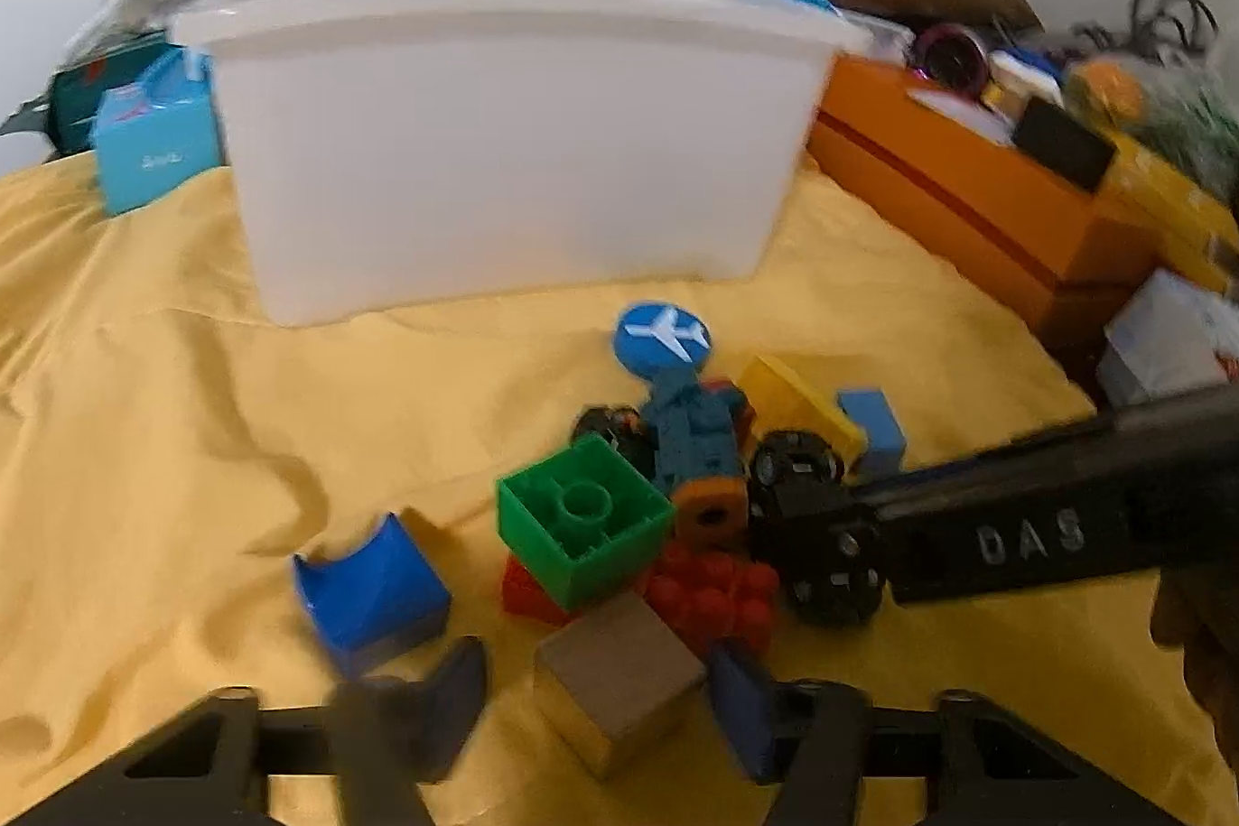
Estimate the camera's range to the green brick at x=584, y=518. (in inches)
6.3 in
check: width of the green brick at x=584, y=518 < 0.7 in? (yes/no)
no
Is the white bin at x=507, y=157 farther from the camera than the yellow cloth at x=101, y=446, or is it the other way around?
the white bin
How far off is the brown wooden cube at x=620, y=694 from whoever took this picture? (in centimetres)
14.2 cm
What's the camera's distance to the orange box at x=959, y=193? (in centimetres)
34.5 cm
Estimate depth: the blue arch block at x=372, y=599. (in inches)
6.5 in
